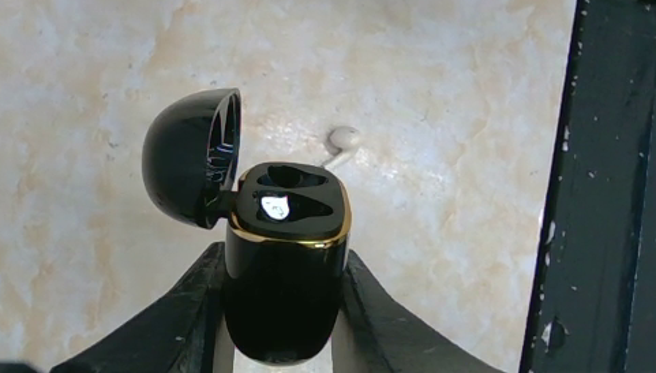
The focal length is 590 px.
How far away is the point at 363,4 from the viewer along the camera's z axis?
0.375 metres

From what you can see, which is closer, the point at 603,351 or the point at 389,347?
the point at 389,347

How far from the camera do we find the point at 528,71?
15.90 inches

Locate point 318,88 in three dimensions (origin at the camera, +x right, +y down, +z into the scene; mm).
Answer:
(-7, -59, 355)

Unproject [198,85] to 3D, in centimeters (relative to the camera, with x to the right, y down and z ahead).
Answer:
(-7.5, -5.8, 33.3)

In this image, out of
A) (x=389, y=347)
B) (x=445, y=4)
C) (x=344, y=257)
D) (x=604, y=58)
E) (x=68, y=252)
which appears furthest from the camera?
(x=604, y=58)

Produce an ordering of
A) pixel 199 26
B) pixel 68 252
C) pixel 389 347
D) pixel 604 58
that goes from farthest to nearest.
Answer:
pixel 604 58
pixel 199 26
pixel 68 252
pixel 389 347

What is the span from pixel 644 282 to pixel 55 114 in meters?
0.374

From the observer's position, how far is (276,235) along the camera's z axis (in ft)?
0.320

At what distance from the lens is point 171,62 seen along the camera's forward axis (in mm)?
330

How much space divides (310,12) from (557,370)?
10.42 inches

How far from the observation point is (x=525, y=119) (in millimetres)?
396

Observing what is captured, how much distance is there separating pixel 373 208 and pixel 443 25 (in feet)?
0.436

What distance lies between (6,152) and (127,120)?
0.064 metres

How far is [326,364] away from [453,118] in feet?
0.559

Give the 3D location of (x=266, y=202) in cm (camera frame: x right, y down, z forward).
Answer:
(-1.1, 0.3, 10.6)

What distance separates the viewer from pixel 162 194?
9.6 cm

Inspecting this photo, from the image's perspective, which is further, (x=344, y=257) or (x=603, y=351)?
(x=603, y=351)

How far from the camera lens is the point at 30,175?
11.65 inches

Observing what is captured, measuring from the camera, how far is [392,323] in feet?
0.317

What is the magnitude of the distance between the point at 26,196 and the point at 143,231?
0.206 feet

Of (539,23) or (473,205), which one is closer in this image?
(473,205)

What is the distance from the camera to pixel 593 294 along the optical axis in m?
0.385
